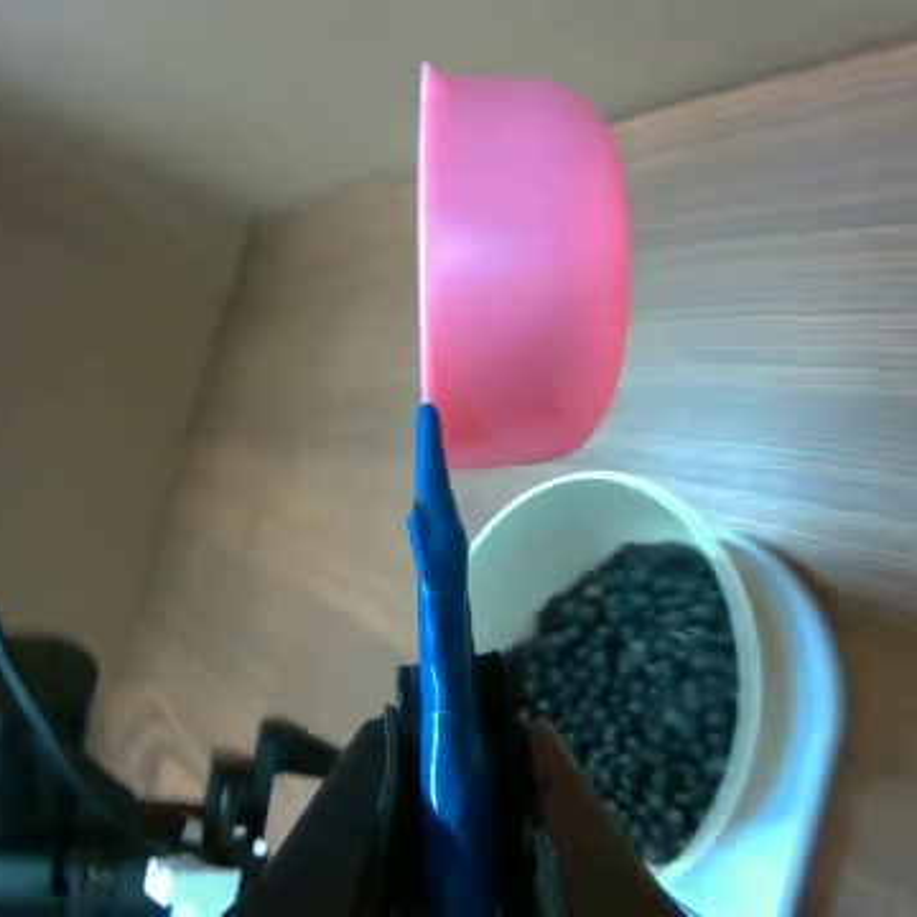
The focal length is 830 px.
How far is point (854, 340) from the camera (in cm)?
37.9
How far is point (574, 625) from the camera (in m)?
0.39
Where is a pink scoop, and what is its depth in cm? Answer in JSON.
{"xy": [526, 207], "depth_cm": 13.1}
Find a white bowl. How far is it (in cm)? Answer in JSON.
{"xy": [599, 510], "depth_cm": 36.4}
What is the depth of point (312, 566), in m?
0.70
